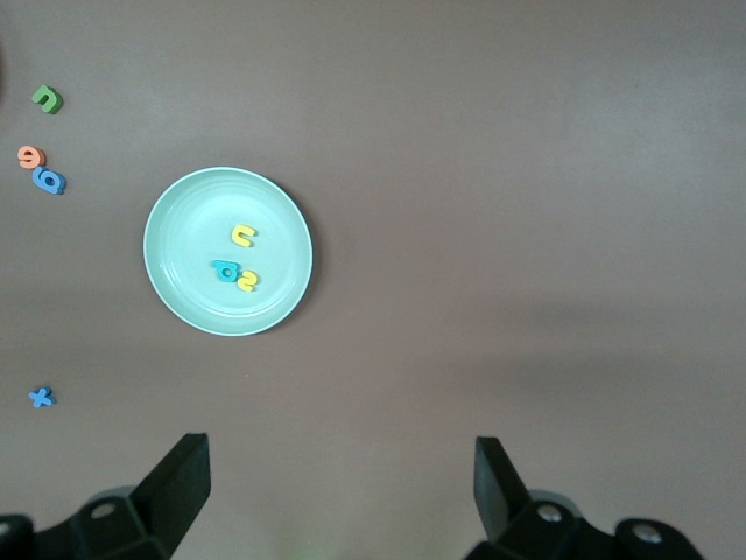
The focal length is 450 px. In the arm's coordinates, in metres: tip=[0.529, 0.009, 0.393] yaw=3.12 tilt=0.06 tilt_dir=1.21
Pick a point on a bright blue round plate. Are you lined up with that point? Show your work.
Bright blue round plate: at (192, 221)
Where the gripper would land: (369, 276)
Offset right in the picture ≈ -0.211 m
Offset up in the picture ≈ 0.069 m
Picture right, in the arm's axes = (cos(yaw), sin(yaw)) = (cos(3.12), sin(3.12)) = (-1.000, 0.022)
Picture up, in the arm's axes = (-sin(yaw), cos(yaw)) = (-0.022, -1.000)
Move = offset right × picture right + offset up × picture up = -0.211 × (-1.000, 0.022) + 0.069 × (-0.022, -1.000) = (0.209, -0.074) m
Goal = tip + move = (0.529, 0.009) + (0.209, -0.074) = (0.738, -0.065) m
Distance to move = √(0.209² + (-0.074)²) = 0.222 m
Lined up (within 0.02 m)? 0.222 ≥ 0.02, so no
